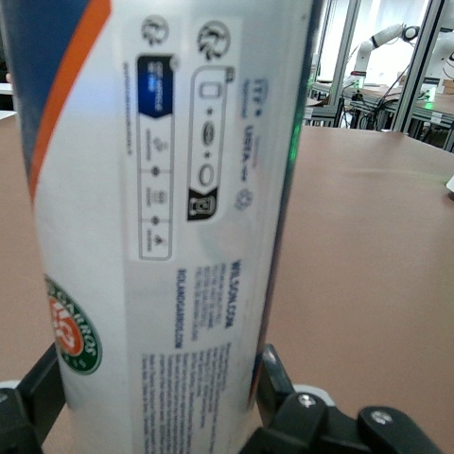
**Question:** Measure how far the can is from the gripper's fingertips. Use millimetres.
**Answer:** 129

